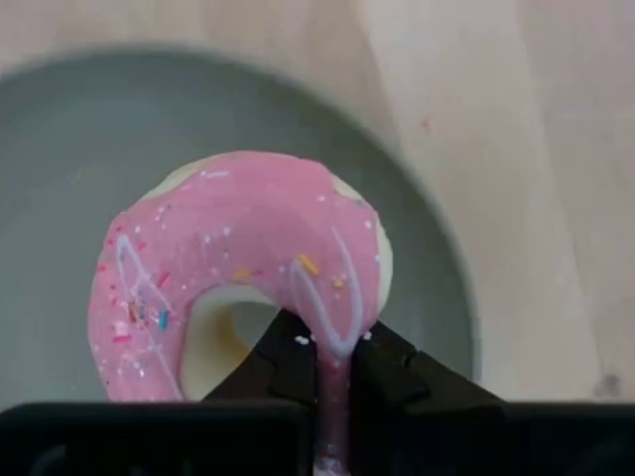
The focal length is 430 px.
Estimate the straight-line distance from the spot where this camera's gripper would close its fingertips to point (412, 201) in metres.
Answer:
0.056

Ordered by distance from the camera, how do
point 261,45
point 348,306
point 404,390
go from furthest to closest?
1. point 261,45
2. point 348,306
3. point 404,390

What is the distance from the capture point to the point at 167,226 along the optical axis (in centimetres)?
9.3

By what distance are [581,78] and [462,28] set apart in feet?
0.140

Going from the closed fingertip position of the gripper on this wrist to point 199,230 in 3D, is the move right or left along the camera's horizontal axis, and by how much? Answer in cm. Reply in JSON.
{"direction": "left", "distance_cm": 2.6}

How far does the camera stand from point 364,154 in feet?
0.460

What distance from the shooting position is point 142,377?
3.80 inches

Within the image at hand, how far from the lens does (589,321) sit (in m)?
0.166

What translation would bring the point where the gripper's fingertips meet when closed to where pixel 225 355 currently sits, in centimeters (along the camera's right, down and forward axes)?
(-2.5, 1.2, 0.1)

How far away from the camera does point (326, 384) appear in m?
0.081

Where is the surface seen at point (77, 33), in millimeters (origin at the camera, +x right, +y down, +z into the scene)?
(-72, -61, 121)

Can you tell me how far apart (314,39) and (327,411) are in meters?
0.106

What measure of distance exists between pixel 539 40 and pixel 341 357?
12.1 centimetres

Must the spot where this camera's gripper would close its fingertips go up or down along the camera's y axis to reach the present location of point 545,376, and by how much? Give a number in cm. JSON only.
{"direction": "down", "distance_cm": 3.4}

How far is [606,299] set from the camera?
16.4cm

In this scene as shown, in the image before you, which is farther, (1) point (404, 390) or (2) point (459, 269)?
(2) point (459, 269)

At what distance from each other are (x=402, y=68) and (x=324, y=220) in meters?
0.073

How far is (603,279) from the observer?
0.531 feet

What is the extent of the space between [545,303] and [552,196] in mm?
39

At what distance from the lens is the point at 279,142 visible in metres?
0.134

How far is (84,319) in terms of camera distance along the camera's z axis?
0.458 feet

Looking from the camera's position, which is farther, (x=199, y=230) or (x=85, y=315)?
(x=85, y=315)

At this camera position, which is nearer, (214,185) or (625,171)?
(214,185)

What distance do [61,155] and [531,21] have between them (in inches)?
5.92

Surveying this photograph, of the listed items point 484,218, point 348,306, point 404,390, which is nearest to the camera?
point 404,390

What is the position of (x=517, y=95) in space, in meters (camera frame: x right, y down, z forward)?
(0.063, -0.045, 0.142)

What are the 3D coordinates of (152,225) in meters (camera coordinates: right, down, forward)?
(-0.037, -0.003, 0.093)
